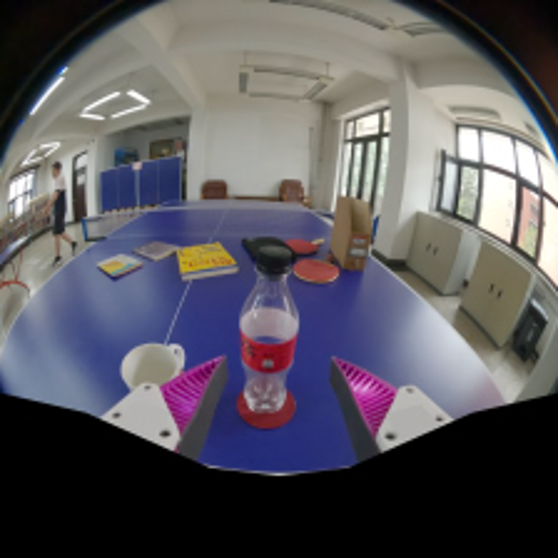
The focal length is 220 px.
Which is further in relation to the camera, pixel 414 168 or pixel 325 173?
pixel 325 173

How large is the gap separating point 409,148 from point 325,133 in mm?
4175

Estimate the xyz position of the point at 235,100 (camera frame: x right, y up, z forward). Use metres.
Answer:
(-1.262, 5.079, 4.550)

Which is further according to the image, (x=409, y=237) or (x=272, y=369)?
(x=409, y=237)

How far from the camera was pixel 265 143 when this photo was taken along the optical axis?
5.389 meters

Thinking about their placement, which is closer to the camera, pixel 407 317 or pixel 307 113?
pixel 407 317

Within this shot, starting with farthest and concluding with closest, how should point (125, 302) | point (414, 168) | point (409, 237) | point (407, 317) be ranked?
1. point (409, 237)
2. point (414, 168)
3. point (407, 317)
4. point (125, 302)

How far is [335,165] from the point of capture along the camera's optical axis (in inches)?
210.22

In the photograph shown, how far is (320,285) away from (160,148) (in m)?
8.958

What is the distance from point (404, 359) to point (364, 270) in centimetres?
48.0

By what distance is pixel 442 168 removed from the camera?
2432mm

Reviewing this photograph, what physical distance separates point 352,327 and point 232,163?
6.274 meters

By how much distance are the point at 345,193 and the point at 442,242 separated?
3.663 m

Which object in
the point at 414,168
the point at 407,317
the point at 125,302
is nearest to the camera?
the point at 125,302

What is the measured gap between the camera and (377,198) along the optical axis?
3966 millimetres

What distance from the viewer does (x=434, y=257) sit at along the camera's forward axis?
238.0 cm

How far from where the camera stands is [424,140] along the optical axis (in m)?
2.119

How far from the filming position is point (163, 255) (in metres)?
0.778

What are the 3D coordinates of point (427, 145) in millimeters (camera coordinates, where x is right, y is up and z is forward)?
(2183, 1958, 2158)

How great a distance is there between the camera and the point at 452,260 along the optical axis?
6.734 feet

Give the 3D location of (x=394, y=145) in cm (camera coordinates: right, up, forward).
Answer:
(170.9, 196.3, 243.0)

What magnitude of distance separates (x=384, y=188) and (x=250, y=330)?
347.0cm

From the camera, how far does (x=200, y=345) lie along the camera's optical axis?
402mm
